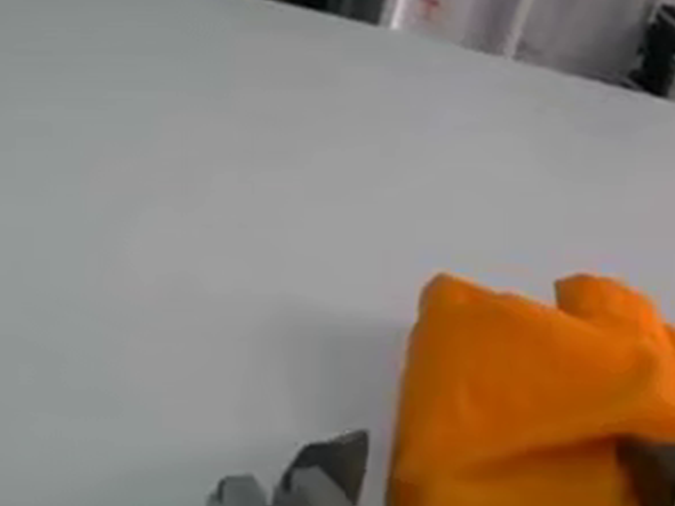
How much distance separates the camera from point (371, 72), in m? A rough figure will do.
approx. 0.49 meters

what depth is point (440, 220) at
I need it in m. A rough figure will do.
approx. 0.36 meters

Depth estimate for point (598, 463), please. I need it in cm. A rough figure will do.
approx. 25 centimeters

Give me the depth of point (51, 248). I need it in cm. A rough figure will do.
approx. 28 centimeters

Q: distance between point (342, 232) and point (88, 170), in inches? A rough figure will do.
approx. 4 inches

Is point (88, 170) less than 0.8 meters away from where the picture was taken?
yes

